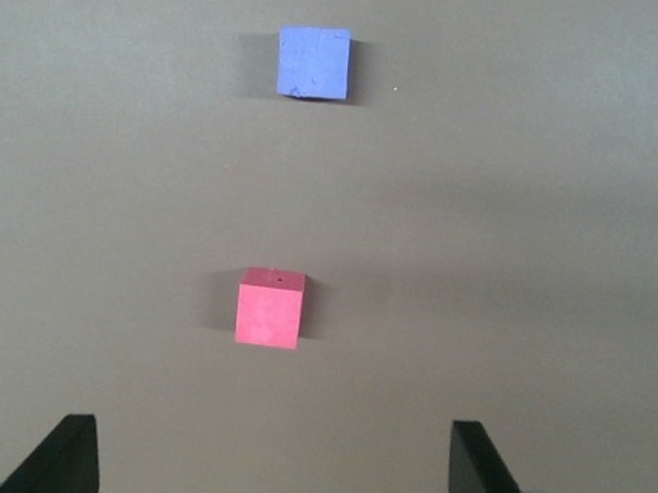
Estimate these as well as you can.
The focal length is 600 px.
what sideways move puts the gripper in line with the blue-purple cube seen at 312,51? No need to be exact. 10 mm right
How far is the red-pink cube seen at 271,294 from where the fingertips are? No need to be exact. 404 mm
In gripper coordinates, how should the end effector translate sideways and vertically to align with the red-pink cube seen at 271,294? 29 mm left, then 36 mm down
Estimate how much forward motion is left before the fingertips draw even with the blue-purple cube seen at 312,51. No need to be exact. 374 mm
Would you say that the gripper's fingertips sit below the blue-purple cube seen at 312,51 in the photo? yes
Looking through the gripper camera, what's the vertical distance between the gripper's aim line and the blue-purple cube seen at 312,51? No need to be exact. 183 mm up
